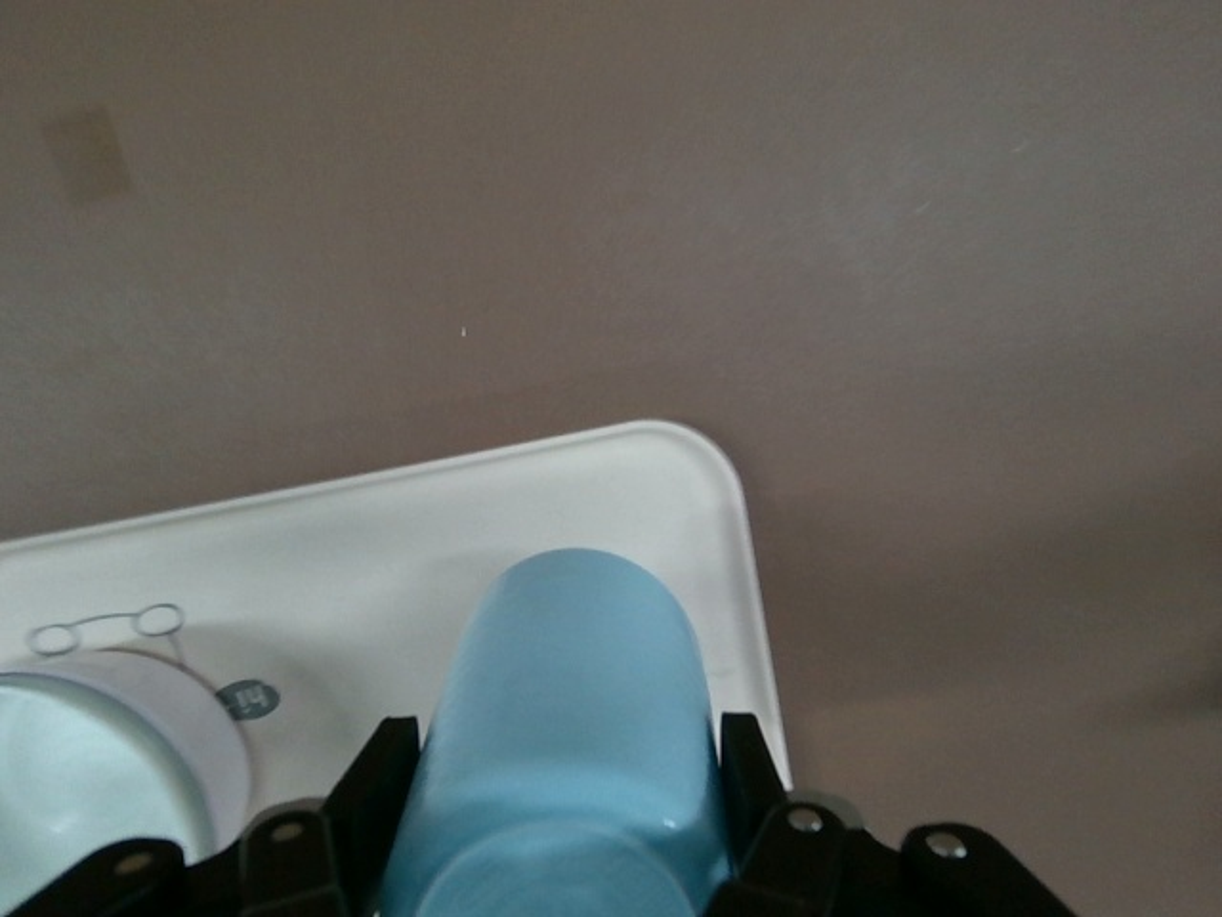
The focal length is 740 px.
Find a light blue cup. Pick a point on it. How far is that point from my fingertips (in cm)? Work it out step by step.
Where the fingertips would meet: pixel (570, 746), depth: about 16.4 cm
Light blue cup: pixel (566, 797), depth: about 11.3 cm
Ahead = object depth - fingertip depth = 11.3 - 16.4 = -5.1 cm
Right of the fingertips: about 0.3 cm
Down from the fingertips: about -1.2 cm
Straight-line distance = sqrt(ahead^2 + right^2 + down^2) = sqrt((-5.1)^2 + 0.3^2 + (-1.2)^2) = 5.2 cm
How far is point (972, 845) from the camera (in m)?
0.10
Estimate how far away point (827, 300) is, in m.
0.27
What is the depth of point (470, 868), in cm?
10.9
